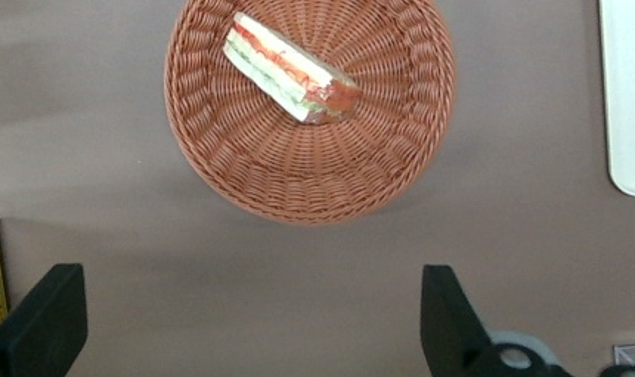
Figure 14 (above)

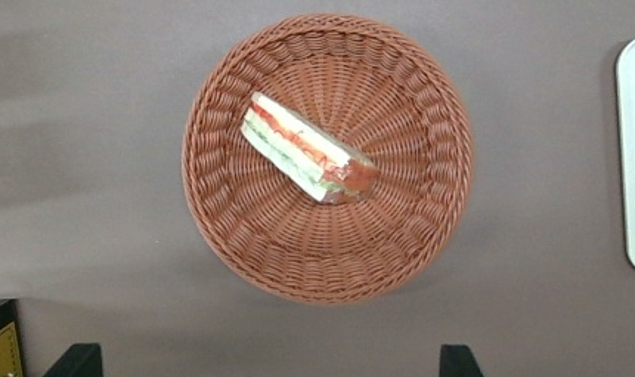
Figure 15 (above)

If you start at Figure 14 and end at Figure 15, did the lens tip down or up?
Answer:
Up
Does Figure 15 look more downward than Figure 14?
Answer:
No
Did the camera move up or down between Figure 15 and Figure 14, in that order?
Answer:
Down
